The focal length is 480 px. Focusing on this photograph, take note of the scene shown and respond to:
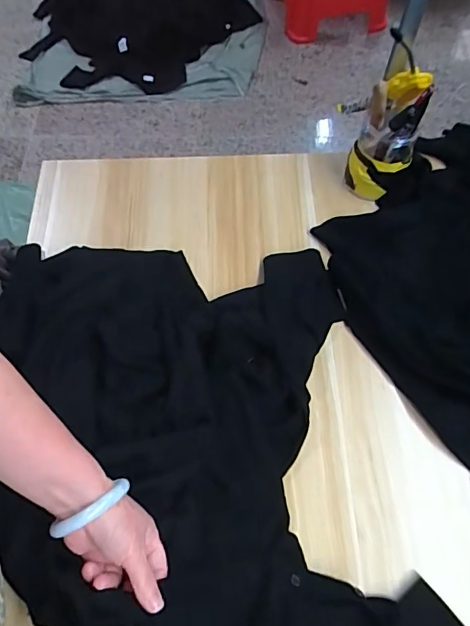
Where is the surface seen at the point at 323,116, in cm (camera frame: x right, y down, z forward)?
(34.5, -76.6, 186.1)

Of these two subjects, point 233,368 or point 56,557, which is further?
point 233,368

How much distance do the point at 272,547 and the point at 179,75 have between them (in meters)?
1.914

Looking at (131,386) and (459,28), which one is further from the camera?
(459,28)

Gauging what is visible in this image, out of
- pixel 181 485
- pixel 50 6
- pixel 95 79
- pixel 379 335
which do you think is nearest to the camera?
pixel 181 485

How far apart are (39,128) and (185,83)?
598 mm

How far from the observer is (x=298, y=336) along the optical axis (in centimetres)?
58.6

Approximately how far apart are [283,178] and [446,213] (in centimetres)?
23.5

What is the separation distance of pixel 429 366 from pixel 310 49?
186.5cm

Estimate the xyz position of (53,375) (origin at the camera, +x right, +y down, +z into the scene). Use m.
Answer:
(-0.190, 0.065, 0.500)

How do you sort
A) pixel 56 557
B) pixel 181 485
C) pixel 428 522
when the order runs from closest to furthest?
pixel 56 557
pixel 181 485
pixel 428 522

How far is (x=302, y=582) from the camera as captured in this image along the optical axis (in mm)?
473

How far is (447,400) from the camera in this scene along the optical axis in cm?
56.0

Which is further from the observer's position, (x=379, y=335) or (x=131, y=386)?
(x=379, y=335)

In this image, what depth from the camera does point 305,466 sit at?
21.27 inches

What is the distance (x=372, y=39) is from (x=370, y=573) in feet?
7.010

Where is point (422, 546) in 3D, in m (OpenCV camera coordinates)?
(0.201, 0.249, 0.510)

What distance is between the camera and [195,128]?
1.839 metres

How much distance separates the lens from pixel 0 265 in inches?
52.78

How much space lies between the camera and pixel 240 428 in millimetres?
545

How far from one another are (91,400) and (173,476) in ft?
0.377

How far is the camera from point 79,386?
0.497m

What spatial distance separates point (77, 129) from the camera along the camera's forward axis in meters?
1.811
